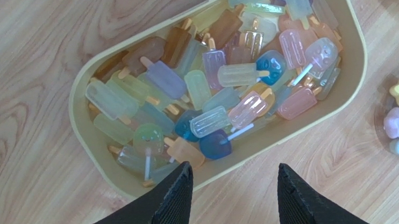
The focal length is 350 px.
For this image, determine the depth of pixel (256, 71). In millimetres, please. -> 242
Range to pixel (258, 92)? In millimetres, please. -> 245
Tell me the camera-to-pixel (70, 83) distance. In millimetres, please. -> 254
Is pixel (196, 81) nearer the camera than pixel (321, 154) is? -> yes
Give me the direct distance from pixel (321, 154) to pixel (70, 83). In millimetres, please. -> 200
